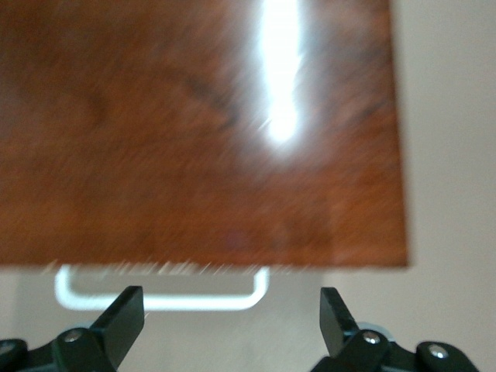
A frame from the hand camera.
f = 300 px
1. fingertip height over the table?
Approximately 18 mm.
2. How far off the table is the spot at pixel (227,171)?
Approximately 0 mm.
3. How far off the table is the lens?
Approximately 190 mm.
